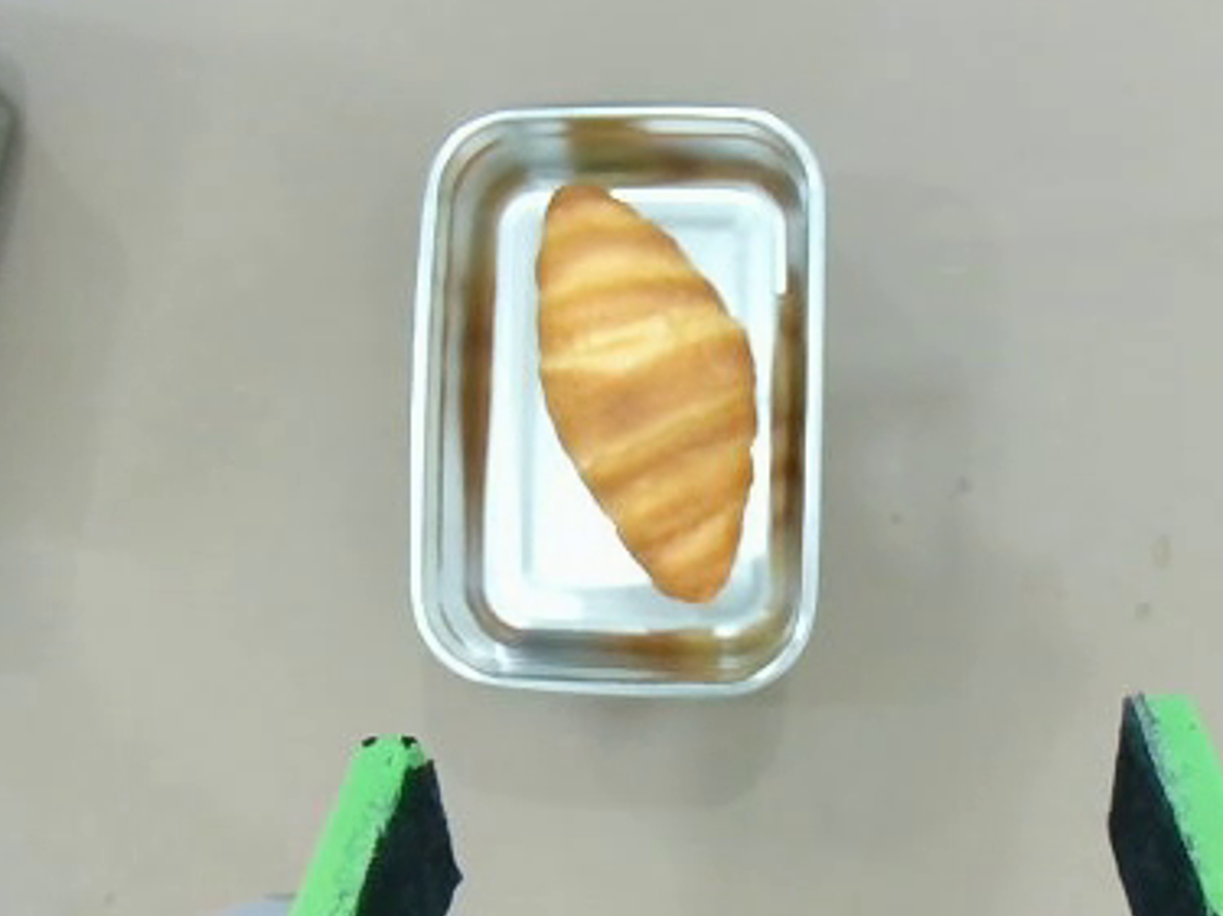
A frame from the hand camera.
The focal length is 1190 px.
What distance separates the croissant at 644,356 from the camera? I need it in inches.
14.4 inches
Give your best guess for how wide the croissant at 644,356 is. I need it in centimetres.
6.7 centimetres
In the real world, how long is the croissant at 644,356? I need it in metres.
0.122 metres
